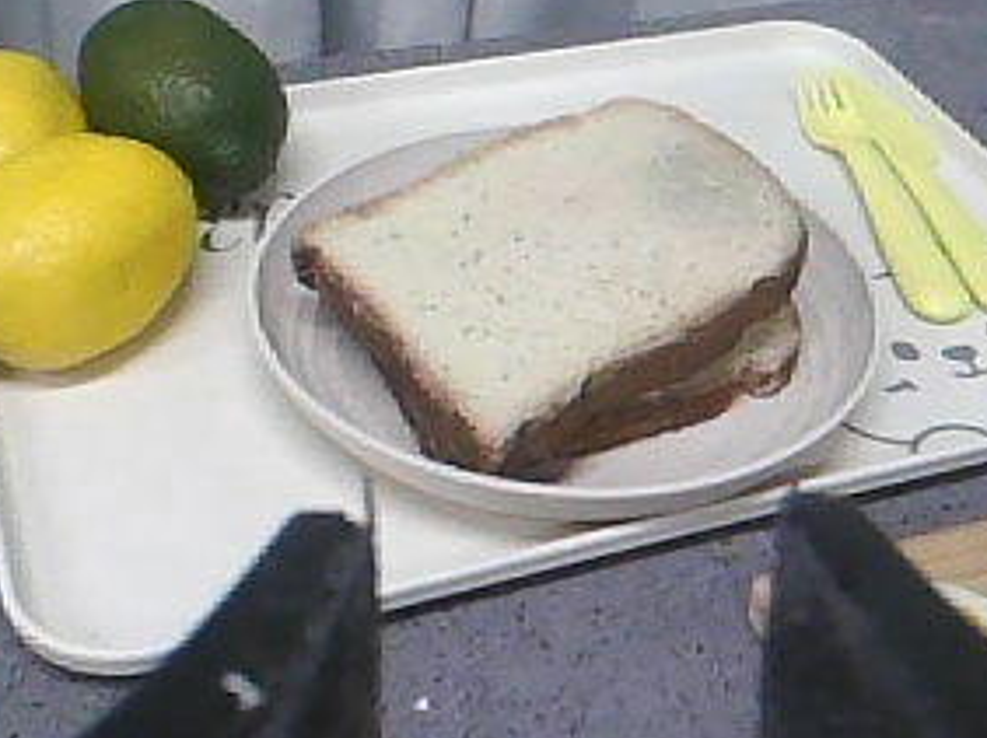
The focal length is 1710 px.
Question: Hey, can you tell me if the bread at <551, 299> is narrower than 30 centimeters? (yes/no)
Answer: Yes.

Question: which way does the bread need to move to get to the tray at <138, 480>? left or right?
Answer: Left.

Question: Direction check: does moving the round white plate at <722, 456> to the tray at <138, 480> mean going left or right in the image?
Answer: Left.

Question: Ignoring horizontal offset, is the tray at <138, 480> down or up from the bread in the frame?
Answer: Down.

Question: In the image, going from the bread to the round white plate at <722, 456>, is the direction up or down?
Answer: Down.

